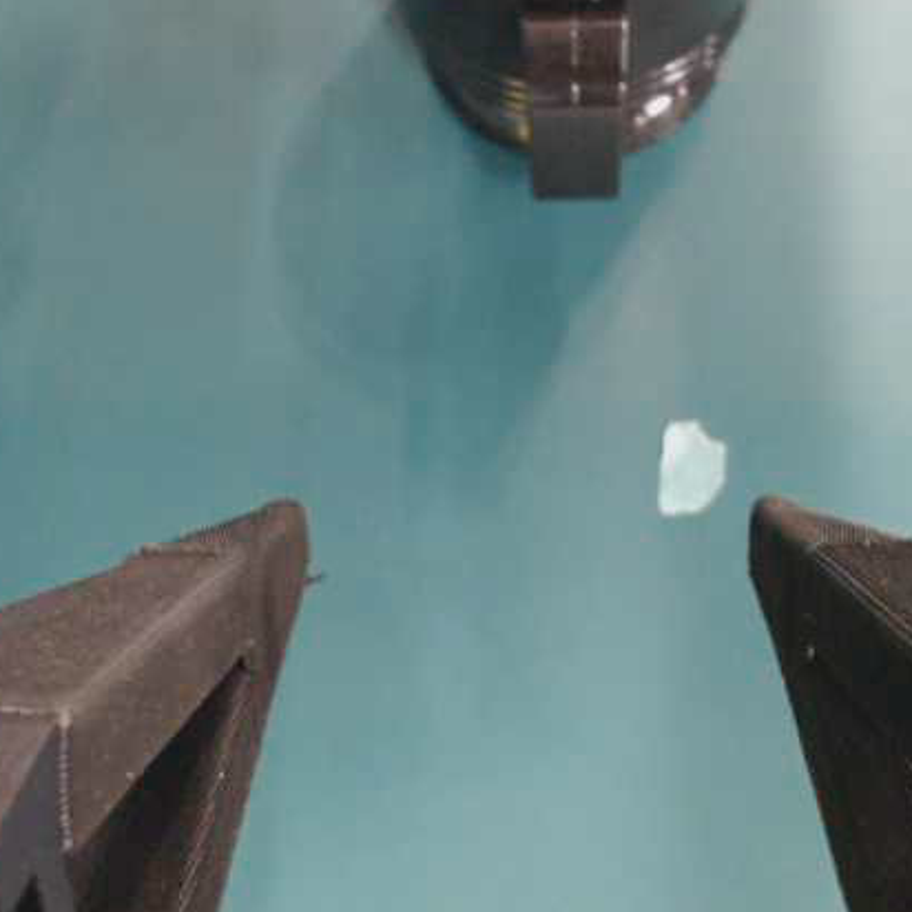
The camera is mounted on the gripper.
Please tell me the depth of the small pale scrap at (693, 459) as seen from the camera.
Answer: about 26.9 cm
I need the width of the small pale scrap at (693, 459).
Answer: about 1.2 cm
